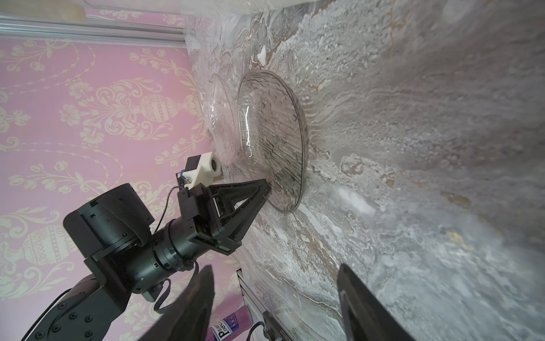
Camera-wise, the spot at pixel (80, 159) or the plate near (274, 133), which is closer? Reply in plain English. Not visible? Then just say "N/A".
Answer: Between the spot at pixel (80, 159) and the plate near (274, 133), the one closer to the camera is the plate near (274, 133).
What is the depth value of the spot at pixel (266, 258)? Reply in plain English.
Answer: The spot at pixel (266, 258) sits 350 millimeters from the camera.
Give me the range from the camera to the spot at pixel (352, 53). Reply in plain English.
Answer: The spot at pixel (352, 53) has a depth from the camera of 128 millimeters.
